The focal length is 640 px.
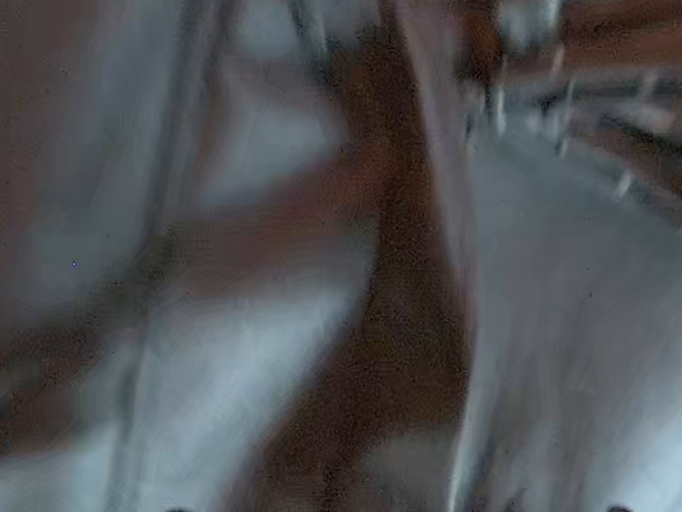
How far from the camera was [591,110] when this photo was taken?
13.5cm

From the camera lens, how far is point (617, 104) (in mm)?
130

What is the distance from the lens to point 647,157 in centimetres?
14.2

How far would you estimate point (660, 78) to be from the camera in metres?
0.120

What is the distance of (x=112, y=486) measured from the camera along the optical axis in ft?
0.482
